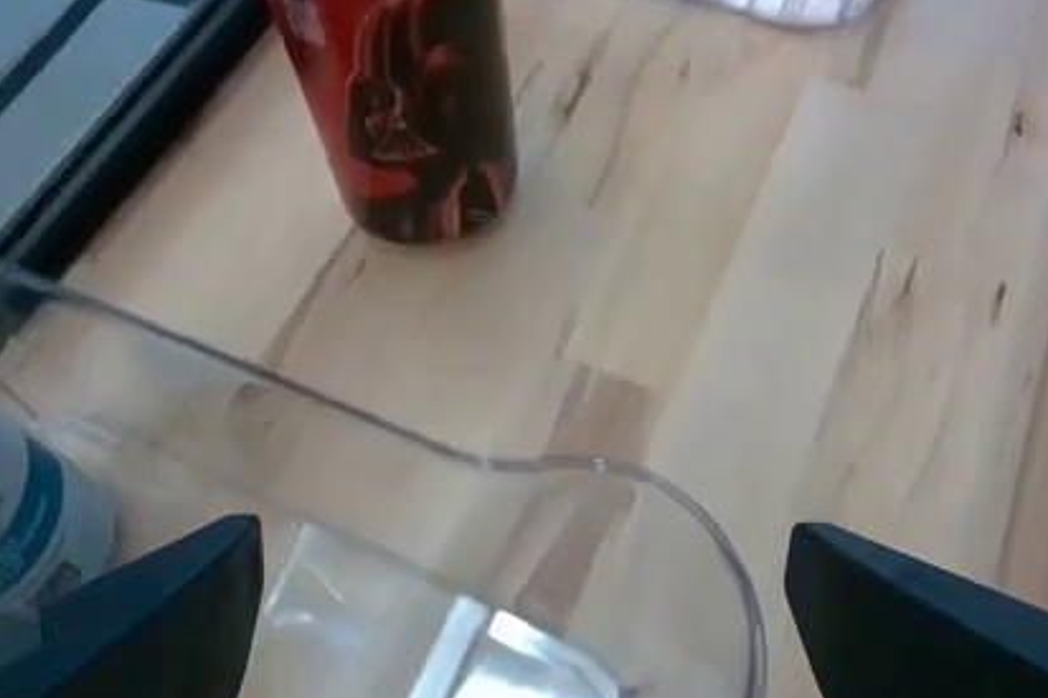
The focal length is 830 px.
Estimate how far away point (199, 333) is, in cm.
29.3
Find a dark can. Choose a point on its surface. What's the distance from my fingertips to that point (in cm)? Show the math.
Where the fingertips would meet: pixel (531, 563), depth ≈ 11.0 cm
Dark can: pixel (386, 19), depth ≈ 21.0 cm
Ahead = object depth − fingertip depth = 21.0 − 11.0 = 10.0 cm
Right of the fingertips ≈ -2.8 cm
Down from the fingertips ≈ -12.2 cm
Total distance = √(ahead² + right² + down²) = √(10.0² + (-2.8)² + (-12.2)²) = 16.0 cm
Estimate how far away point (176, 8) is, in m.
1.73
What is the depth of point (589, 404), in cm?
25.9
